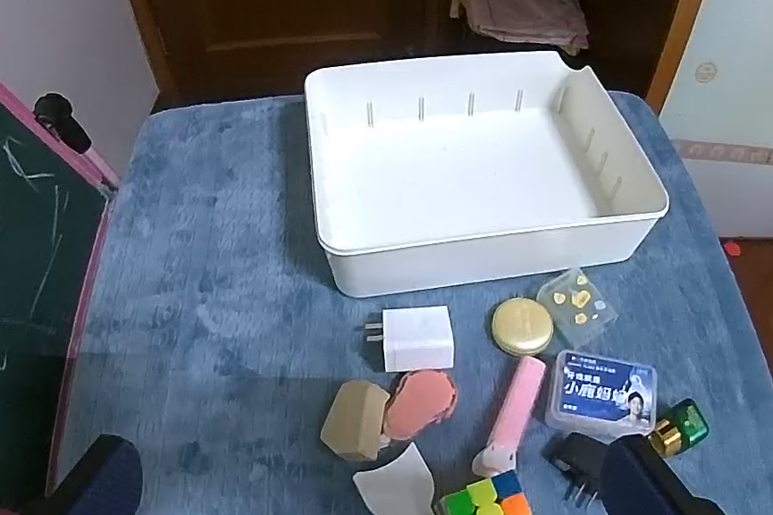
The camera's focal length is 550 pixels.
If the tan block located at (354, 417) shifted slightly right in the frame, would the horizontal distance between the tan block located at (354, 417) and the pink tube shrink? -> yes
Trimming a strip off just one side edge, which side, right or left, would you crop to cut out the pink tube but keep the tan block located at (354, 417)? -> right
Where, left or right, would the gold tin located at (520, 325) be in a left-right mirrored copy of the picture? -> left
